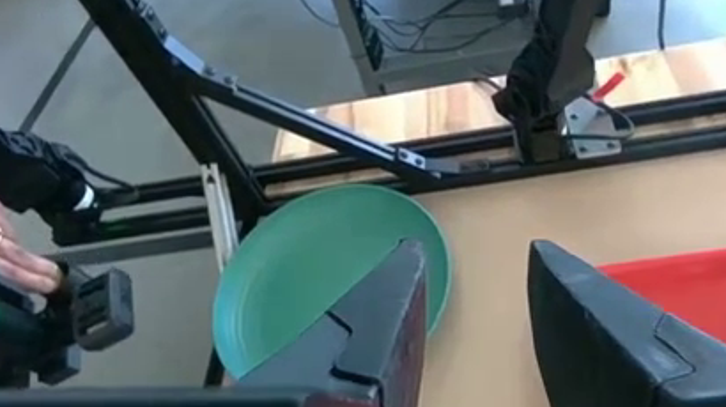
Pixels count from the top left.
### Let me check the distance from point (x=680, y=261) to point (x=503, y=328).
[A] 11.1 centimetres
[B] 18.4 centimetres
B

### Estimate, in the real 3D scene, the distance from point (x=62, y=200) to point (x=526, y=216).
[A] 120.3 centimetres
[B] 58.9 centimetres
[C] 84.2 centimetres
B

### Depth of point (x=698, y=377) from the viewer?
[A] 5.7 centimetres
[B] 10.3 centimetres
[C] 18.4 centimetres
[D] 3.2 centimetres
A

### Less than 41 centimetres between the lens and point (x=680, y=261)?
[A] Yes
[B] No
B

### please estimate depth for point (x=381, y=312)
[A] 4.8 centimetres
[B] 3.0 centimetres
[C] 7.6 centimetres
C

